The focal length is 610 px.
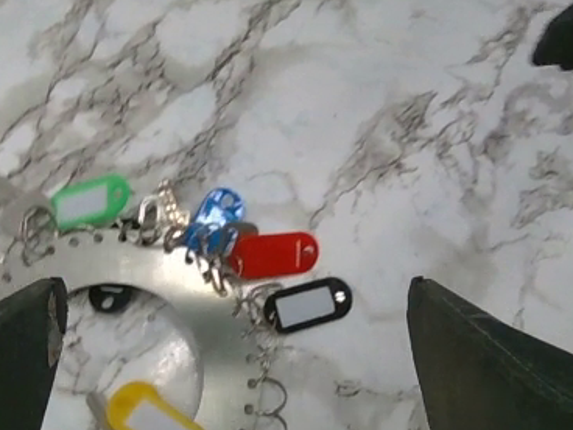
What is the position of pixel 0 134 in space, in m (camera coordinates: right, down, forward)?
(-0.151, -0.042, 0.316)

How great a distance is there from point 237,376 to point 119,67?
0.626ft

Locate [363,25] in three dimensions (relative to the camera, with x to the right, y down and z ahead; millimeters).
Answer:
(51, -127, 412)

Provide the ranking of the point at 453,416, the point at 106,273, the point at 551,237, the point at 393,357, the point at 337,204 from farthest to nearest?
the point at 551,237 > the point at 337,204 > the point at 393,357 > the point at 106,273 > the point at 453,416

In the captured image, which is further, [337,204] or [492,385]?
[337,204]

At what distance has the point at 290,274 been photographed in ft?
1.050

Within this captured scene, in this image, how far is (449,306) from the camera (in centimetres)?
12.4

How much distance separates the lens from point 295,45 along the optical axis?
0.390 metres

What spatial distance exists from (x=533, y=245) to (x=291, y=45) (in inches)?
7.53

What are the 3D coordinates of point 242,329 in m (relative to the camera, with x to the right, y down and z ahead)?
(-0.021, 0.054, 0.288)

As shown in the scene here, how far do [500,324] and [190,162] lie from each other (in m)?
0.246

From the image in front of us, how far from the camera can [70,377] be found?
0.272 m

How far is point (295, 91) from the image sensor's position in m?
0.374

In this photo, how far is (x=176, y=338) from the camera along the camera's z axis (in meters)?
0.292

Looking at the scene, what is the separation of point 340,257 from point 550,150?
17.1 centimetres

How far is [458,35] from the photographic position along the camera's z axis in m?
0.430

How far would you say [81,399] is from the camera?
0.269 meters

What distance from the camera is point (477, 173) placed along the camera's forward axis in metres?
0.379

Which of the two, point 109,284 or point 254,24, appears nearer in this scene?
point 109,284

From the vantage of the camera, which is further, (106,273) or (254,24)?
(254,24)

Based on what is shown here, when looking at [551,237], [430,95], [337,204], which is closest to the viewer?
[337,204]

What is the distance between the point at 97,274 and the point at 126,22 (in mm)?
167

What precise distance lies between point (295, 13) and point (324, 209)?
0.472 ft
